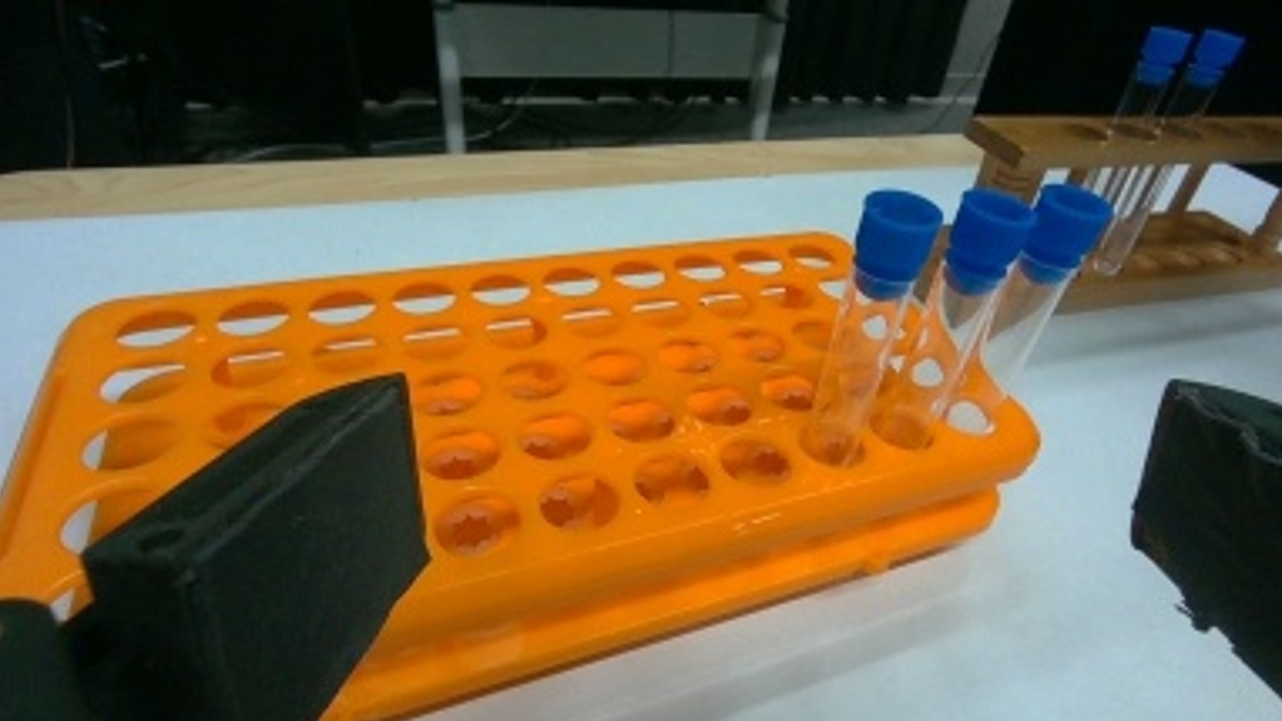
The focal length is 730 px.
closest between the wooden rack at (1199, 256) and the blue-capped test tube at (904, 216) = blue-capped test tube
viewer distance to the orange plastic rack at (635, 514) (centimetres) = 16
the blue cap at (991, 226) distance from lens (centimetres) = 15
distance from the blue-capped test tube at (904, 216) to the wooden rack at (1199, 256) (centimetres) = 34
